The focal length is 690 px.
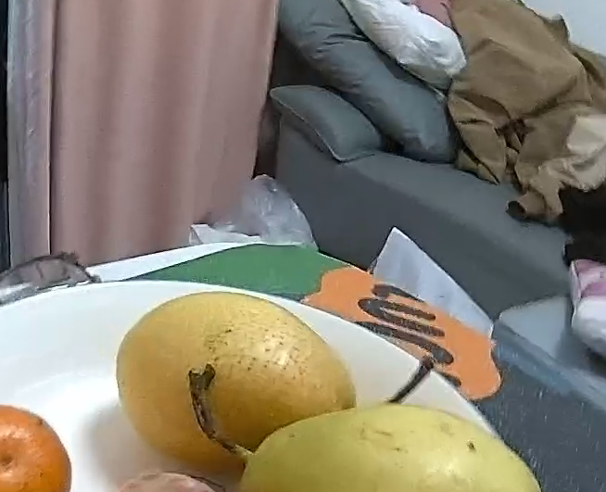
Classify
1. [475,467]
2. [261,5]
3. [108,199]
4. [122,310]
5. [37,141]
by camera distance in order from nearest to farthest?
[475,467], [122,310], [37,141], [108,199], [261,5]

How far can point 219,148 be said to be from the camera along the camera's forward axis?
1948 millimetres

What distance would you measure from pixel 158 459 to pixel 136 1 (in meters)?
1.497

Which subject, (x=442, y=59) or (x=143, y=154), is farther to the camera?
(x=442, y=59)

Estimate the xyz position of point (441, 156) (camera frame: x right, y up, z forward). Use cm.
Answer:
(39.9, 26.4, 194.4)

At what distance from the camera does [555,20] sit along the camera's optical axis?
6.623ft

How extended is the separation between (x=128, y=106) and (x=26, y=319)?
1.475m

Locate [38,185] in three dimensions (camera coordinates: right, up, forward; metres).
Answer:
(-0.594, 0.153, 1.501)

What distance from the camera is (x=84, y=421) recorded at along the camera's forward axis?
8.95 inches

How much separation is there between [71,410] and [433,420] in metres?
0.132

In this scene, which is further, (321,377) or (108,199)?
(108,199)

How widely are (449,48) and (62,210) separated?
1.188 metres

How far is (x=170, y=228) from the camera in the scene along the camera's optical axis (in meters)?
1.917

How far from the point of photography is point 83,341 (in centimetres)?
24.7

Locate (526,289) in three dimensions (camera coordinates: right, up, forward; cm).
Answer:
(50.6, -7.7, 150.0)

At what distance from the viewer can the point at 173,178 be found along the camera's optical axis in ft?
6.057

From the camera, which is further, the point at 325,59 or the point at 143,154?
the point at 325,59

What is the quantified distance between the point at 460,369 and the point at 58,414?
20.6cm

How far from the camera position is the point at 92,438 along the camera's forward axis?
223 millimetres

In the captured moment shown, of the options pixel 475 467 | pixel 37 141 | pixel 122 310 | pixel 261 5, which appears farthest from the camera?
pixel 261 5

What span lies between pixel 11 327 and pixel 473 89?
1.876 metres

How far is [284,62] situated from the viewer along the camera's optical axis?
2.066m

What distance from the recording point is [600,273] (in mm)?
1133
